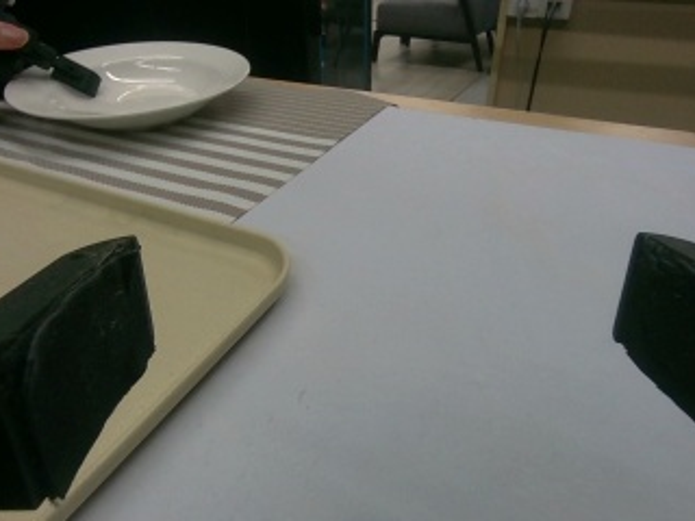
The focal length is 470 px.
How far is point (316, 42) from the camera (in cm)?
158.8
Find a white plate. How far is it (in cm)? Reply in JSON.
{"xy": [161, 77], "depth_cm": 50.7}
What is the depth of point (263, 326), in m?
0.218
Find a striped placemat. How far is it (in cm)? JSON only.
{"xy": [207, 163], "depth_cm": 36.3}
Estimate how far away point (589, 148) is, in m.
0.370
